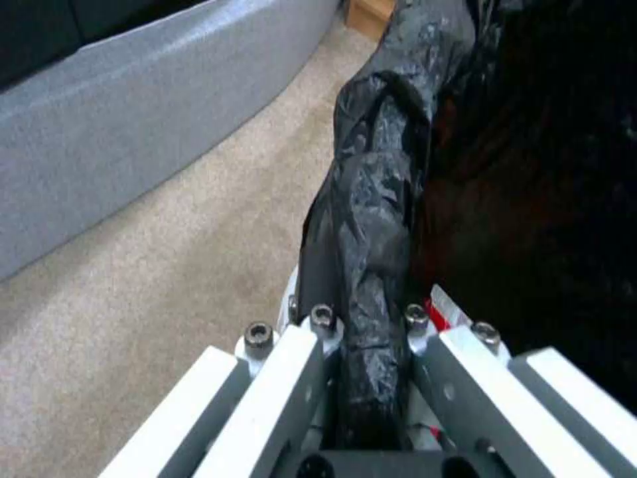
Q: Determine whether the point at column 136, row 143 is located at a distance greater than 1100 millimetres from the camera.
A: no
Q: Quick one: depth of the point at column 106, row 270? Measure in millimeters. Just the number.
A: 448
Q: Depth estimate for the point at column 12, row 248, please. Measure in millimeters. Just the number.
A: 391
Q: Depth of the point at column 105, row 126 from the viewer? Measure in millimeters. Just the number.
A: 413
